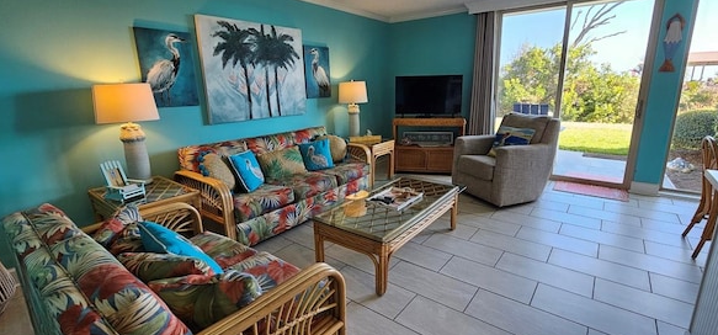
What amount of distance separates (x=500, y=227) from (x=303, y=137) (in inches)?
84.9

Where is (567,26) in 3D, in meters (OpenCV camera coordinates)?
(2.46, -1.66, 3.78)

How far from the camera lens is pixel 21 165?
7.05 feet

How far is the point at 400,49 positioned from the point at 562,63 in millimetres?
2246

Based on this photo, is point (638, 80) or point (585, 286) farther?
point (638, 80)

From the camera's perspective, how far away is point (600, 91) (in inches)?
147

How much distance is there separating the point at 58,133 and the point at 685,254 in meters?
4.49

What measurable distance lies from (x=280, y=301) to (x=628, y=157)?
4285 millimetres

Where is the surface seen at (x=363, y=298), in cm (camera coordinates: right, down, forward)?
(3, 79, 197)

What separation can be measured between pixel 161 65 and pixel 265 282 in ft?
6.98

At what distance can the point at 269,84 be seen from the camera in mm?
3446

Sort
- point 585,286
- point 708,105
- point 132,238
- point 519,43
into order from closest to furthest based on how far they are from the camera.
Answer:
point 132,238 → point 585,286 → point 708,105 → point 519,43

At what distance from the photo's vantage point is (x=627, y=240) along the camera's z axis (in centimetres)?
256

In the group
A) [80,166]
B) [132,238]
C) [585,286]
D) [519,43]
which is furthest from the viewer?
[519,43]

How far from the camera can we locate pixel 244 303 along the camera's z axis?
0.99 m

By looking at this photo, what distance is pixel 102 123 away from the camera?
2.22 m

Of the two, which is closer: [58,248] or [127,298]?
[127,298]

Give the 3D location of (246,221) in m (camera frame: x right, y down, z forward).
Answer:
(-0.84, 0.40, 2.48)

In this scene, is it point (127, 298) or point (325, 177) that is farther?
point (325, 177)

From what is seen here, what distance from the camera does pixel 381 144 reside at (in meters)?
3.90

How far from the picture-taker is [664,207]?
3.21 meters

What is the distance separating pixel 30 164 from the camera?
7.15 feet

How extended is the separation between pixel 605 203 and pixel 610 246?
3.58ft
